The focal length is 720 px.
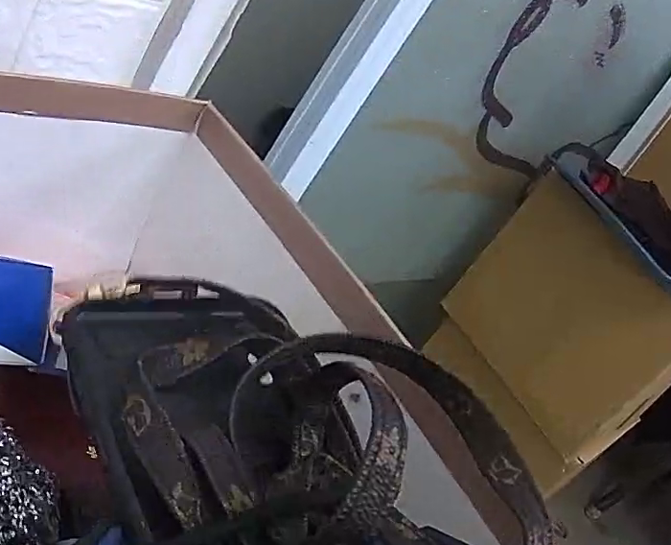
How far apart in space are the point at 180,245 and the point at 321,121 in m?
0.346

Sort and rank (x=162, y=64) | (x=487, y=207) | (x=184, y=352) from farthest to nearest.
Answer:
(x=487, y=207) → (x=162, y=64) → (x=184, y=352)

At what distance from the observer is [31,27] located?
41.4cm

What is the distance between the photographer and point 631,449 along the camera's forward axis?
163.9cm

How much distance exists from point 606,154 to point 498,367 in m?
0.450

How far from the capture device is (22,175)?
25.2 centimetres

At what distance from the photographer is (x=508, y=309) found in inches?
39.10

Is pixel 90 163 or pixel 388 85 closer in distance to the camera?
pixel 90 163

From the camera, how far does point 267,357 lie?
16.3cm

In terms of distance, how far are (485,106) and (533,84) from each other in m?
0.085

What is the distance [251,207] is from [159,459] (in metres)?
0.148

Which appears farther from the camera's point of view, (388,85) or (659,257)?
(659,257)

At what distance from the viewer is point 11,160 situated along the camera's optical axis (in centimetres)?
24.3

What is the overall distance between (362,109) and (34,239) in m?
0.438

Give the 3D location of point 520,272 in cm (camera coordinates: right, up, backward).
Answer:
(26.1, 0.3, -98.0)

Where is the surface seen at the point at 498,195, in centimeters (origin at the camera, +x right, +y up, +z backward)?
(23.6, 11.3, -100.8)

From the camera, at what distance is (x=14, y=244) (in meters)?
0.273

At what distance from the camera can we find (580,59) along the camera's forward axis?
86.5cm

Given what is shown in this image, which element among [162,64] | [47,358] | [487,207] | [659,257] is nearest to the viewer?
[47,358]

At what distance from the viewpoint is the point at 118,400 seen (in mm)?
151

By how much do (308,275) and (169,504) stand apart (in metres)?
0.132

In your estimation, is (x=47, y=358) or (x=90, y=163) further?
(x=90, y=163)

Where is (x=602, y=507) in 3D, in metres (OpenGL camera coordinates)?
(0.599, -0.492, -1.427)
